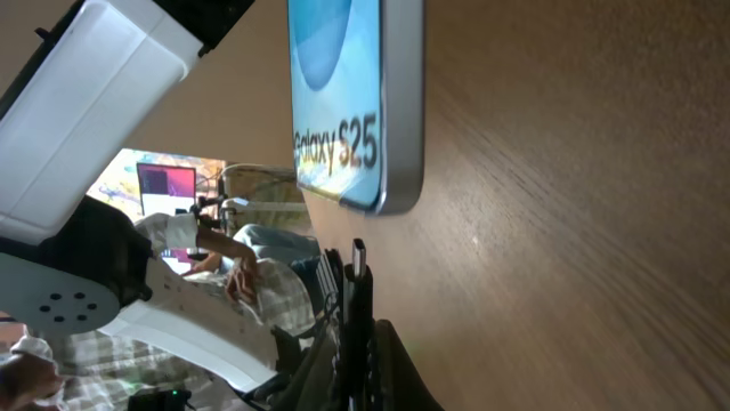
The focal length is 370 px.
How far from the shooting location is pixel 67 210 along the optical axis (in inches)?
9.54

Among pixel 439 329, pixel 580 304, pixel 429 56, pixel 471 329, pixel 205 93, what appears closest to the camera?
pixel 580 304

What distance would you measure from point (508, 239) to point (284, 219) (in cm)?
233.5

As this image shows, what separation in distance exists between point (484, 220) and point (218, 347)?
29.3 centimetres

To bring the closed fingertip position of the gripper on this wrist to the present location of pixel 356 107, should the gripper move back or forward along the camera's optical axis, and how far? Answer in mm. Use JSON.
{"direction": "back", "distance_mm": 29}

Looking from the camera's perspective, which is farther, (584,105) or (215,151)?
(215,151)

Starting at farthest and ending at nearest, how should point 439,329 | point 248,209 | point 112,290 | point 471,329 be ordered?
point 248,209
point 439,329
point 471,329
point 112,290

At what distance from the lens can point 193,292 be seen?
368 millimetres

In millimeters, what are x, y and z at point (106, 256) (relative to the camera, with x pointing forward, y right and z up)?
(284, -197, -40)

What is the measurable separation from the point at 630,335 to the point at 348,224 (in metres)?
0.428

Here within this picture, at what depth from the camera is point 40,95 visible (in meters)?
0.203

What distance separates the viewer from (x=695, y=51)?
198 mm

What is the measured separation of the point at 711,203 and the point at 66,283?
0.394 m

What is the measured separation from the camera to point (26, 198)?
8.99 inches

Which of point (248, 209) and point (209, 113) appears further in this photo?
point (248, 209)

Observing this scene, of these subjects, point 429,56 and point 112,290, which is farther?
point 429,56

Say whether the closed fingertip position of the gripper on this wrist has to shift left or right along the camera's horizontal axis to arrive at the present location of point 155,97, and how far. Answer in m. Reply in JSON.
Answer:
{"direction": "left", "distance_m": 0.123}

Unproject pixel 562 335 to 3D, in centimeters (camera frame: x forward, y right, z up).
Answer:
(25.9, 14.2, -9.2)

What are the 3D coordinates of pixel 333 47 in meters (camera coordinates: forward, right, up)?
(0.075, -0.006, 0.032)

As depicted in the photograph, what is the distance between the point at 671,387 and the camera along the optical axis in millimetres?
201

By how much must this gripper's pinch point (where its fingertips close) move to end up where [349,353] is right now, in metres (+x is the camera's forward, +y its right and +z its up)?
(-0.013, -0.002, 0.002)

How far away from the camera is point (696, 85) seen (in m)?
0.197

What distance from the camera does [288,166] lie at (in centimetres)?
92.5

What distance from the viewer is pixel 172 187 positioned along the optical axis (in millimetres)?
2525

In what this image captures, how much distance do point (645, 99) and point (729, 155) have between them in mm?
53

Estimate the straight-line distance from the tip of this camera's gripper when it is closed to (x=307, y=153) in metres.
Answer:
0.051

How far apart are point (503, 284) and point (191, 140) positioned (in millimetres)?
730
